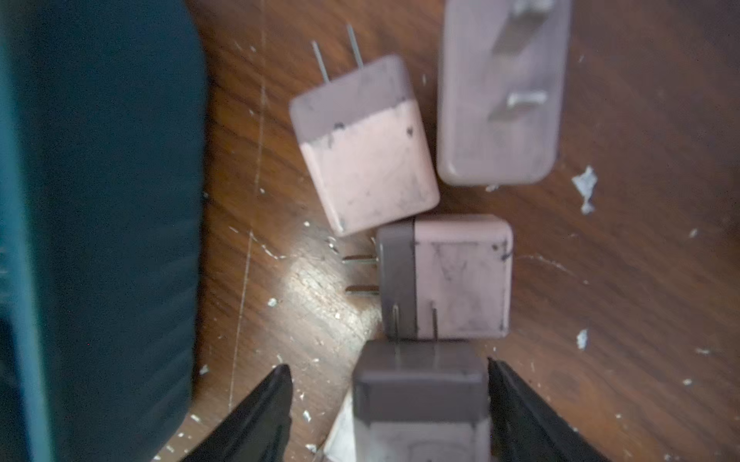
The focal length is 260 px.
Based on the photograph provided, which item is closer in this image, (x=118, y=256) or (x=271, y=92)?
(x=118, y=256)

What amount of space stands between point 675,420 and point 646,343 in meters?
0.038

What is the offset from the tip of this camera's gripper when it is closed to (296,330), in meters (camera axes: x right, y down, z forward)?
(-0.044, -0.005, 0.035)

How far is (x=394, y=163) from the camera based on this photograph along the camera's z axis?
82 millimetres

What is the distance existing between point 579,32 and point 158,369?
0.201 m

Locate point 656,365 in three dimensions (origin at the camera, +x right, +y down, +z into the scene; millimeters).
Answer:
(119, 53, 109)

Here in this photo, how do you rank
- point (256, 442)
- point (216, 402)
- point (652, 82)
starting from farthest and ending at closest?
1. point (216, 402)
2. point (652, 82)
3. point (256, 442)

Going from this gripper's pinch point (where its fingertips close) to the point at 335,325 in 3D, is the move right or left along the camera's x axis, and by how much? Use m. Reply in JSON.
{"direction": "left", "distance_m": 0.024}

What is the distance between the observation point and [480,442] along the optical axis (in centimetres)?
7.2

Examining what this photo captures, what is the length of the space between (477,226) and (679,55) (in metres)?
0.088

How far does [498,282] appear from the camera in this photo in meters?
0.084

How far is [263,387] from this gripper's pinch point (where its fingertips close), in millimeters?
42

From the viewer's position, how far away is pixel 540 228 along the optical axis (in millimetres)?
104

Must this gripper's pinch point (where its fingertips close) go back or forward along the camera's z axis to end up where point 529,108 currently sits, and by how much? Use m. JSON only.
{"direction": "back", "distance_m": 0.037}

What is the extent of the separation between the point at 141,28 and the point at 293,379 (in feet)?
0.466

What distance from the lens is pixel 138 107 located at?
0.249ft

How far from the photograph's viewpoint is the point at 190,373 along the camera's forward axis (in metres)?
0.135

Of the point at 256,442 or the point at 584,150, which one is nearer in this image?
the point at 256,442

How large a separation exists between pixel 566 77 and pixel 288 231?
0.405ft

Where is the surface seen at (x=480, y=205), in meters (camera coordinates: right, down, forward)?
(0.043, -0.010, 0.105)

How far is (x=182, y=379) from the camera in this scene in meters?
0.128

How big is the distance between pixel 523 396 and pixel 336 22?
0.133 meters

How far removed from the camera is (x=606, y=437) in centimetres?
11.9

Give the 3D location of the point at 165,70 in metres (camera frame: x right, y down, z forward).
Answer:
(-0.067, -0.049, 0.083)

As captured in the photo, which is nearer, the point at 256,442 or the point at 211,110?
the point at 256,442

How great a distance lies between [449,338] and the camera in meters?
0.089

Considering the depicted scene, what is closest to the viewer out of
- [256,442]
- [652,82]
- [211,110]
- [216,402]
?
[256,442]
